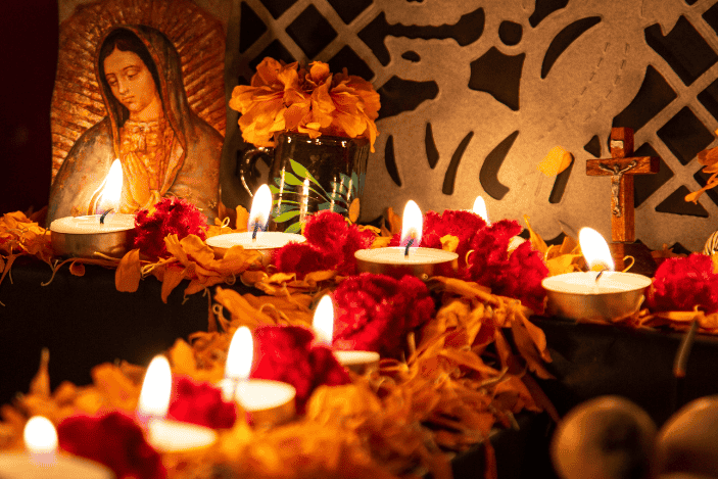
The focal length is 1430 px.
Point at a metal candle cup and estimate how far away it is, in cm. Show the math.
Pixel: (594, 294)
Endpoints: (547, 296), (643, 292)
Span in the image = sqrt((643 - 547)^2 + (296 - 292)^2) = 96 px
Real span: about 3.6 cm
Distance = focal length * real span / span in the image = 1430 * 3.6 / 96 = 53.6 cm
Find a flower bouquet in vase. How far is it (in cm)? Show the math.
Pixel: (306, 137)
Endpoints: (294, 63), (319, 210)
Span in the image = sqrt((319 - 294)^2 + (210 - 63)^2) = 149 px
Real span: about 7.2 cm
Distance = focal length * real span / span in the image = 1430 * 7.2 / 149 = 69.1 cm
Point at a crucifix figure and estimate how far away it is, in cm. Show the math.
Pixel: (622, 185)
Endpoints: (620, 268), (623, 127)
Span in the image = sqrt((623 - 620)^2 + (268 - 127)^2) = 141 px
Real span: about 6.2 cm
Distance = focal length * real span / span in the image = 1430 * 6.2 / 141 = 62.9 cm
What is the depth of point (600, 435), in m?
0.397
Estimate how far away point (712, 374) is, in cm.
51.0
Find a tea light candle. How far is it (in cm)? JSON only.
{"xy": [44, 465], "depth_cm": 39.8}
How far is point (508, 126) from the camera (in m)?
0.717
